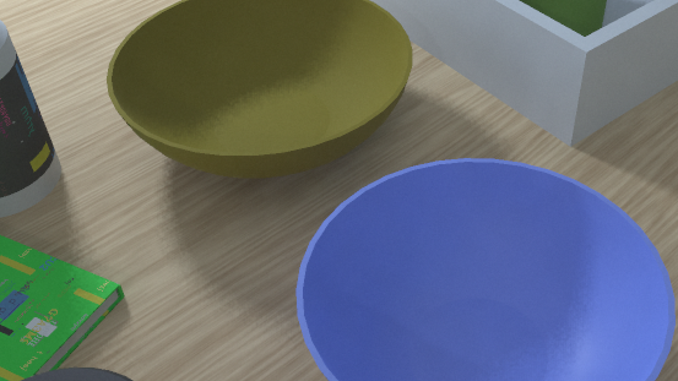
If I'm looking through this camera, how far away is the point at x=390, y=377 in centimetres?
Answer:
The camera is 40.8 cm from the point at x=390, y=377.
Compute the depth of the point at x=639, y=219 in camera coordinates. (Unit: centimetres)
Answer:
Depth: 48.3 cm.
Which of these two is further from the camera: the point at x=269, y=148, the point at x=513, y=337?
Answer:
The more distant is the point at x=269, y=148.
